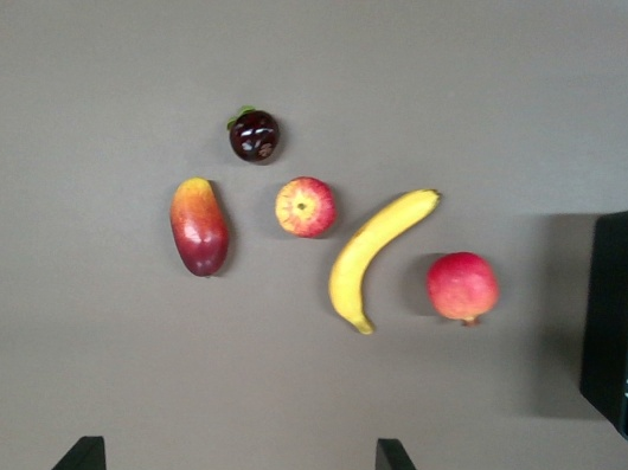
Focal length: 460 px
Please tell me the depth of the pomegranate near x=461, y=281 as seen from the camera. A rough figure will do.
It's roughly 499 mm from the lens.
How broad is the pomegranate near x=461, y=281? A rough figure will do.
Around 74 mm across.
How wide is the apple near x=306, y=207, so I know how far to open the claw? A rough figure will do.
I'd put it at 67 mm.
